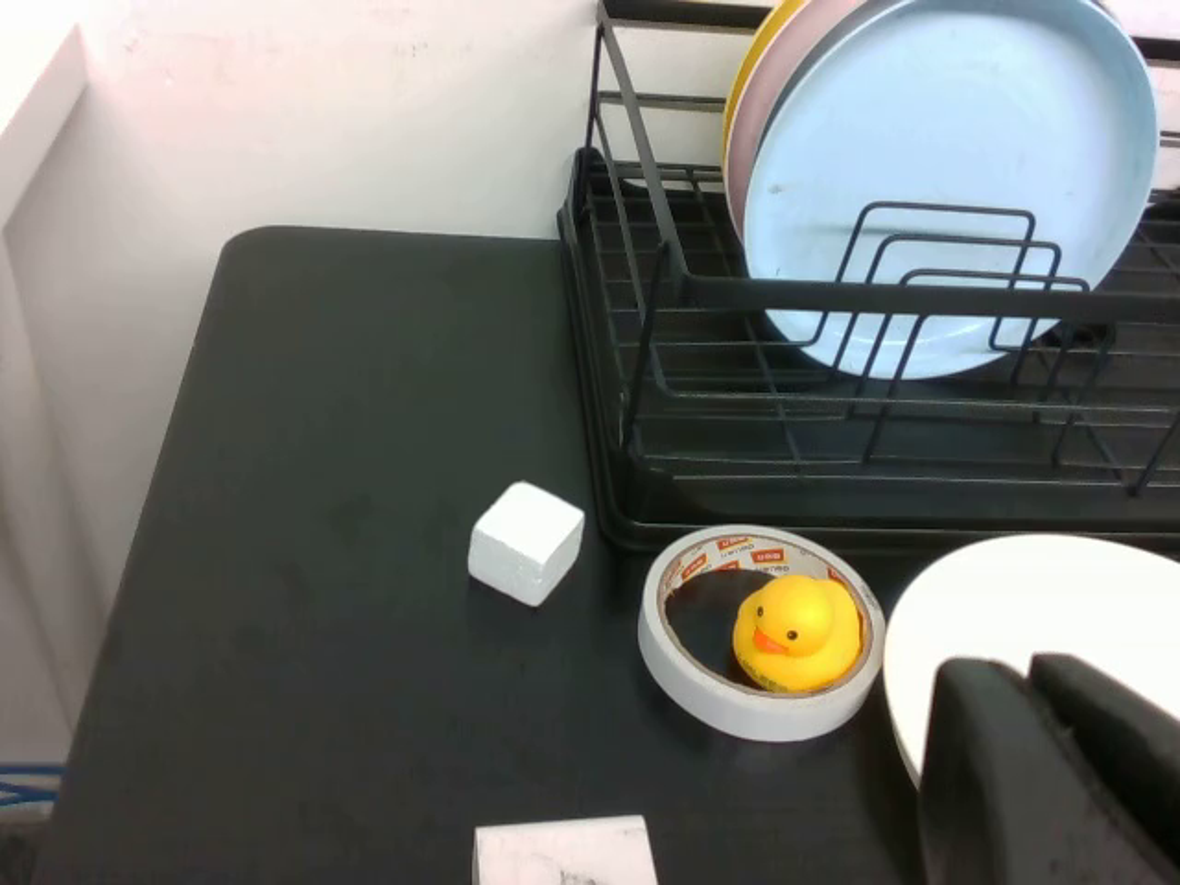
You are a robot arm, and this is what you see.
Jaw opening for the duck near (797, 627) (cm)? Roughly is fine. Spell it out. five centimetres
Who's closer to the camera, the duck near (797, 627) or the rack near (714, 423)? the duck
